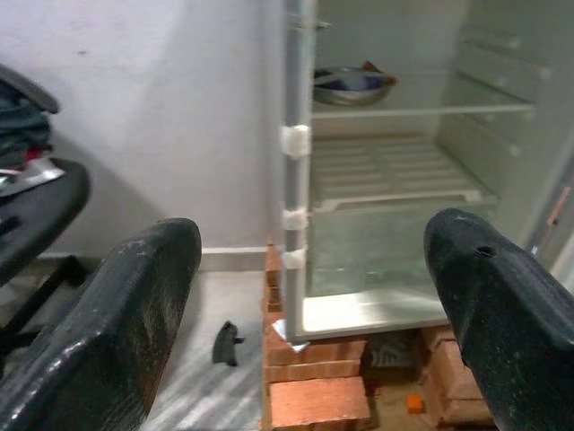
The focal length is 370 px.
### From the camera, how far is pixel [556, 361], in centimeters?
Its depth is about 5.6 centimeters.

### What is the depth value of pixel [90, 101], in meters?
Maybe 0.883 meters.

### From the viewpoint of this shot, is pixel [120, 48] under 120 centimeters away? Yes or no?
Yes

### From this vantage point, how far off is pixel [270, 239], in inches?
Roughly 44.7 inches.

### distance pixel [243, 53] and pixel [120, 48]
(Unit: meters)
approx 0.284 meters

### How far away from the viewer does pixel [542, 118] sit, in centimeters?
Around 58.4 centimeters.

